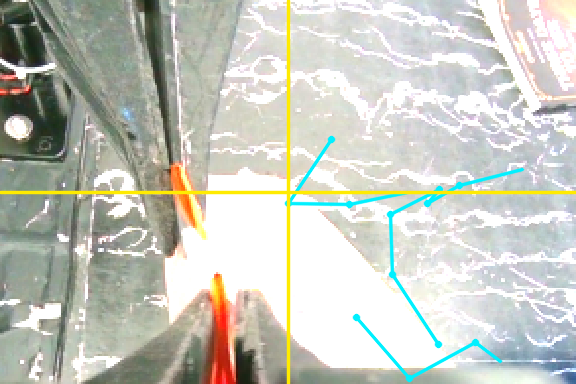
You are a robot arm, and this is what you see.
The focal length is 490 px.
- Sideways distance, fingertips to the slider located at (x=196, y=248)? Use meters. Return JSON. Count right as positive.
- {"right_m": -0.007}
